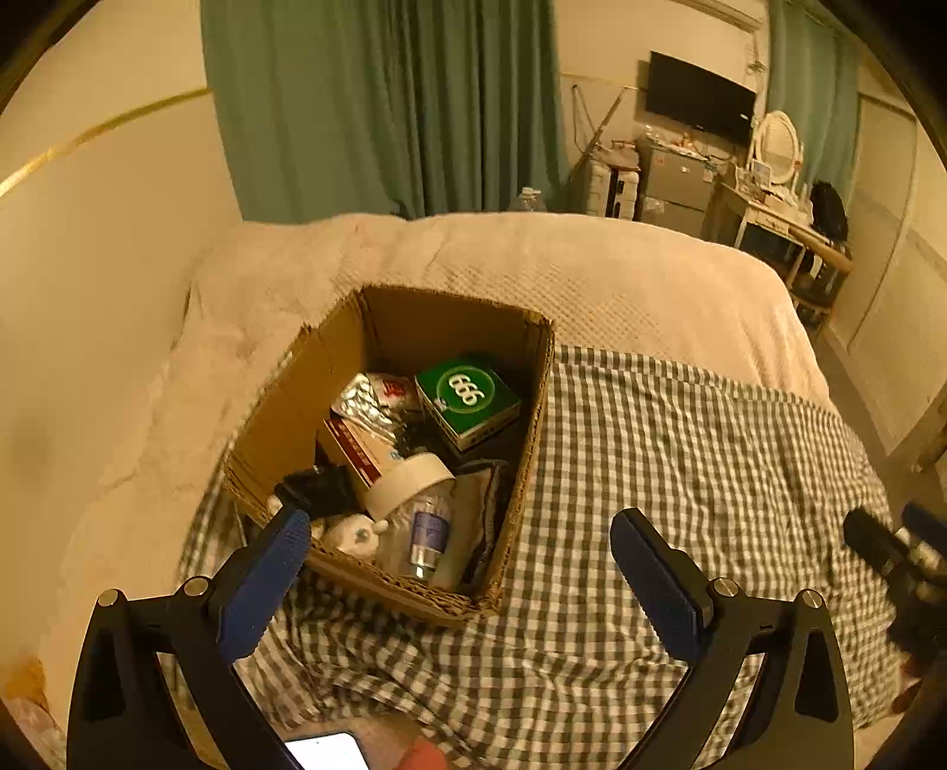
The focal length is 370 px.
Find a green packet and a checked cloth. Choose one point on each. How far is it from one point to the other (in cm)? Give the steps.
Green packet: pixel (465, 397), depth ≈ 36.2 cm
Checked cloth: pixel (747, 477), depth ≈ 35.6 cm
Difference in the image plane ≈ 38.1 cm
Depth difference = 36.2 − 35.6 = 0.6 cm
Straight-line distance = √(difference in the image plane² + depth difference²) = √(38.1² + 0.6²) = 38.1 cm
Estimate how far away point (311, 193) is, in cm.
113.6
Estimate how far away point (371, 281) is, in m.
0.57
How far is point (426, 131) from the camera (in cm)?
181.5
